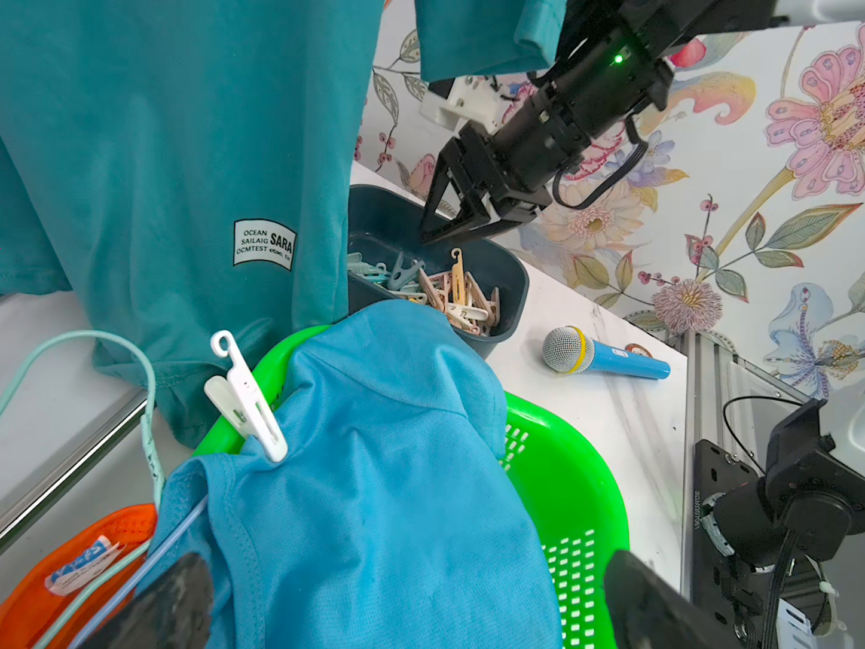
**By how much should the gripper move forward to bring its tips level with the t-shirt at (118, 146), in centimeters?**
That'd be 21.2 cm.

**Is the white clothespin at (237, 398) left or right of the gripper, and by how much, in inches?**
My estimate is 3.7 in left.

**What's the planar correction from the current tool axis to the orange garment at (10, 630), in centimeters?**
Move the gripper 14.6 cm left and 6.5 cm down.

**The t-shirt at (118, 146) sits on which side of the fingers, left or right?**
Left, as far as I can tell.

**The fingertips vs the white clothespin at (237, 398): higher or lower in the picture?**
In the picture, the fingertips appear lower than the white clothespin at (237, 398).

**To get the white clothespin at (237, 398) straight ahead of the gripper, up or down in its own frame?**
It's down.

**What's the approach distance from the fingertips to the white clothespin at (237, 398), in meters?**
Still 0.122 m.

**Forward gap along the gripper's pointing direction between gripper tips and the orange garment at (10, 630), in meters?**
Roughly 0.026 m ahead of the tips.

